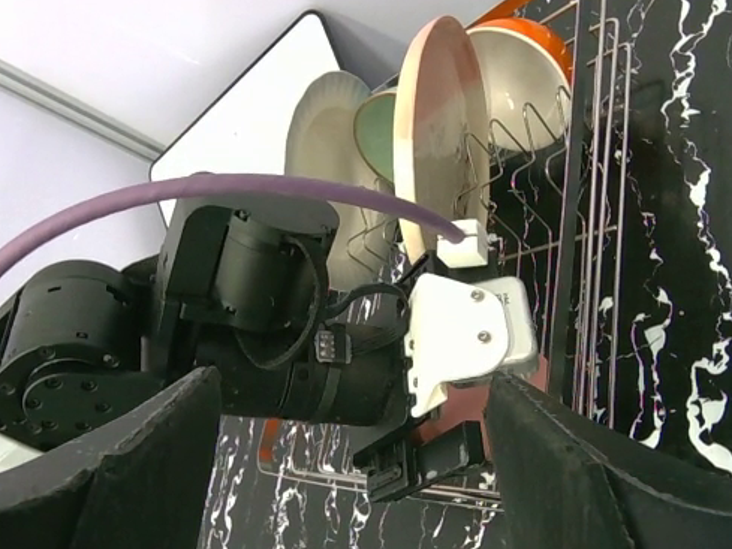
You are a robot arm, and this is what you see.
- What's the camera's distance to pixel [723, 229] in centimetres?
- 38.9 centimetres
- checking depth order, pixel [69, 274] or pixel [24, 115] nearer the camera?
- pixel [69, 274]
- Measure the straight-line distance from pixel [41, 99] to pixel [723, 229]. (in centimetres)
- 92.9 centimetres
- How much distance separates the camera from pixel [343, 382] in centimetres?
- 29.5 centimetres
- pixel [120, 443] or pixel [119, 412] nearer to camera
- pixel [120, 443]
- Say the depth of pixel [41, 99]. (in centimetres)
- 90.2 centimetres
